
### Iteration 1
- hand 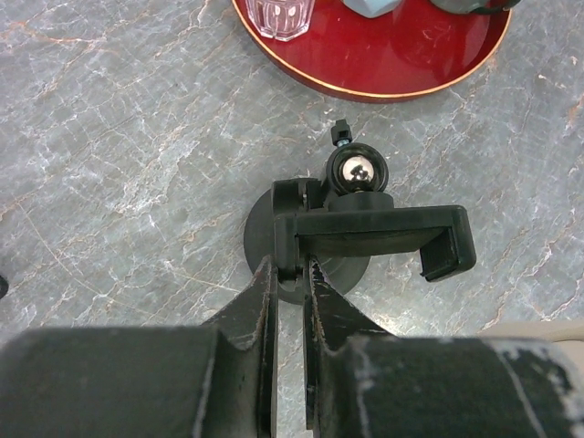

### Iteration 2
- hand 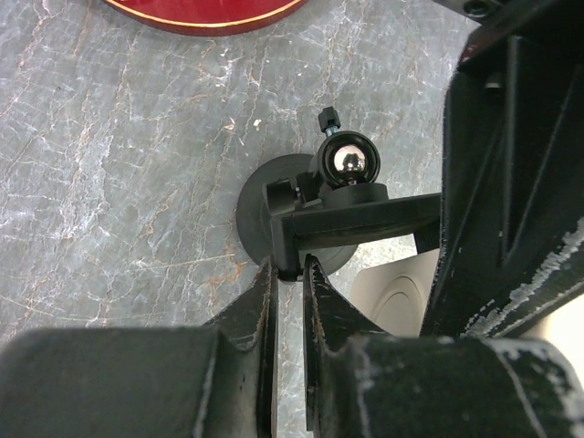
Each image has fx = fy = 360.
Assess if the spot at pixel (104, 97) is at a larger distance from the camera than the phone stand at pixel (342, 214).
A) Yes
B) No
A) Yes
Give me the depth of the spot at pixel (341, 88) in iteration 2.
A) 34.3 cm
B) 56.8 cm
A) 34.3 cm
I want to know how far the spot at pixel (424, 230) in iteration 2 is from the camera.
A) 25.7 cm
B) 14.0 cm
B) 14.0 cm
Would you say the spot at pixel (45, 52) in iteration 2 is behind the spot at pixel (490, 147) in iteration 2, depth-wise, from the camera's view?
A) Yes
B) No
A) Yes
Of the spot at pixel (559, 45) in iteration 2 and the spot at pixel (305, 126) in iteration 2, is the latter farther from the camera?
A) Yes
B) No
A) Yes
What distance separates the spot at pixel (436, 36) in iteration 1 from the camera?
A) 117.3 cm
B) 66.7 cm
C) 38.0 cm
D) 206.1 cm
C) 38.0 cm
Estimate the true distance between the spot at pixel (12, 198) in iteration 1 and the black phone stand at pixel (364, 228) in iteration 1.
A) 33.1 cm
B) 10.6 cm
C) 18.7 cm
A) 33.1 cm
